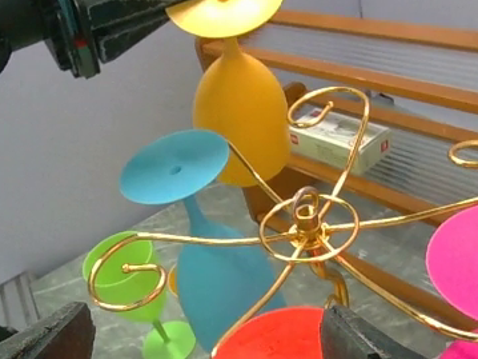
> Please say if the rack at pixel [454, 78] is on the left or right of the tool.
(A) right (B) left
A
> How far past the fingertips, in the pointing direction, is the rack at pixel [454, 78]?
(A) 0.184 m (B) 0.813 m (C) 0.496 m (D) 0.302 m
D
